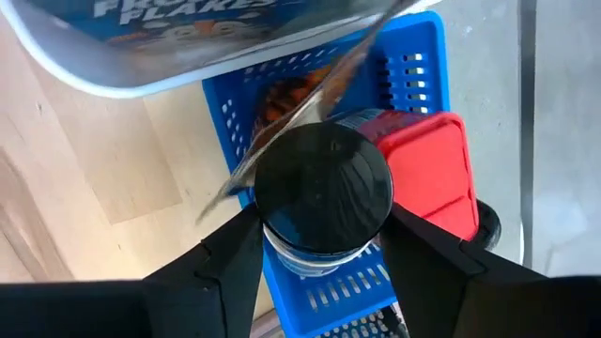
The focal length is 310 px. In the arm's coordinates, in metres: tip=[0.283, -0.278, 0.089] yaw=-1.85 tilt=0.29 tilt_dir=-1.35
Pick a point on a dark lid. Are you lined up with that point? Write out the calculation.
Dark lid: pixel (322, 181)
Where the gripper would land: (328, 218)
Gap right in the picture ≈ -0.007 m
Gap up in the picture ≈ 0.019 m
Picture right, in the arm's axes = (cos(yaw), sin(yaw)) = (cos(-1.85), sin(-1.85)) = (-0.276, -0.961)
Picture up, in the arm's axes = (-sin(yaw), cos(yaw)) = (0.961, -0.276)
Move = gap right × picture right + gap up × picture up = -0.007 × (-0.276, -0.961) + 0.019 × (0.961, -0.276) = (0.020, 0.001) m
New position = tip + move = (0.283, -0.278) + (0.020, 0.001) = (0.303, -0.277) m
Distance to move = √(0.020² + 0.001²) = 0.02002 m
Lined up (within 0.02 m)? 0.02002 ≥ 0.02, so no
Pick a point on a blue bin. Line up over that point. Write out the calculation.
Blue bin: pixel (322, 301)
Where the gripper would land: (328, 218)
Gap right in the picture ≈ 0.019 m
Gap up in the picture ≈ -0.077 m
Picture right, in the arm's axes = (cos(yaw), sin(yaw)) = (cos(-1.85), sin(-1.85)) = (-0.276, -0.961)
Picture up, in the arm's axes = (-sin(yaw), cos(yaw)) = (0.961, -0.276)
Move = gap right × picture right + gap up × picture up = 0.019 × (-0.276, -0.961) + (-0.077) × (0.961, -0.276) = (-0.079, 0.003) m
New position = tip + move = (0.283, -0.278) + (-0.079, 0.003) = (0.204, -0.275) m
Distance to move = √((-0.079)² + 0.003²) = 0.079 m
Lined up to begin with (within 0.02 m)? 0.079 ≥ 0.02, so no
